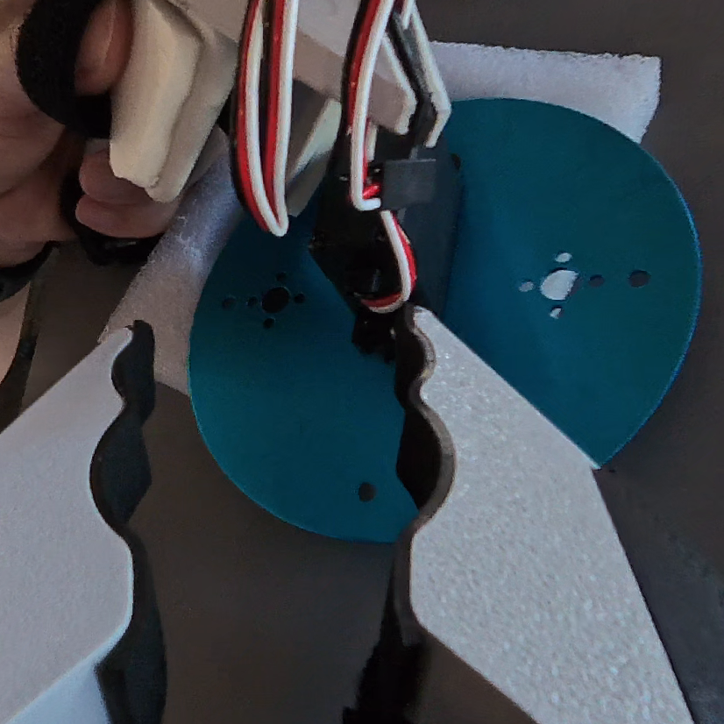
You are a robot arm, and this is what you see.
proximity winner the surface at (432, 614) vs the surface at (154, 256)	The surface at (432, 614).
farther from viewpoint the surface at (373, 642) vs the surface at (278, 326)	The surface at (278, 326).
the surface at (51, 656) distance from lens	65 mm.
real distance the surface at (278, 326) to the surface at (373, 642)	79 mm.
